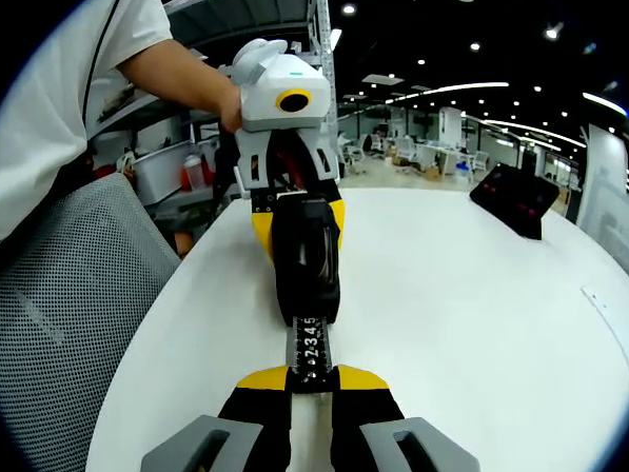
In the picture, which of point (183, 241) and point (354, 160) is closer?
point (183, 241)

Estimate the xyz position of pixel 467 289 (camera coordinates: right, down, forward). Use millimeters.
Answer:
(154, 50, 182)

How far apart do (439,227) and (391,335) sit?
9.29 inches

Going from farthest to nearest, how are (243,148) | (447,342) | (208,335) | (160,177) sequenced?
(160,177) → (243,148) → (208,335) → (447,342)

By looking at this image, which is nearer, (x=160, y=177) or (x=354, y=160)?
(x=160, y=177)

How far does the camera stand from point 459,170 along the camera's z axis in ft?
13.541

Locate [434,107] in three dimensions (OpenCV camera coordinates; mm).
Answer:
(3199, -3519, 4660)

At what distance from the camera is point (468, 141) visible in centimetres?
447.4

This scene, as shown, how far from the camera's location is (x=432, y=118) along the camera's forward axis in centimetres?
483.4

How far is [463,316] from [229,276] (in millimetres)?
236

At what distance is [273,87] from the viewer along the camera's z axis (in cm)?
13.8

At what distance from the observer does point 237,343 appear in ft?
0.483

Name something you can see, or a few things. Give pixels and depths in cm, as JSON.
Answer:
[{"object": "case", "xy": [308, 256], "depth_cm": 14.6}]

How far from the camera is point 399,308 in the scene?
0.172 meters

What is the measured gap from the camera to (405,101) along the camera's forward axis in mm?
4908

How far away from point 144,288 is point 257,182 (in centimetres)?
18.3

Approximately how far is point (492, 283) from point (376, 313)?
0.145m

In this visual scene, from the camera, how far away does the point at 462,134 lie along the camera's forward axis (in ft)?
14.743
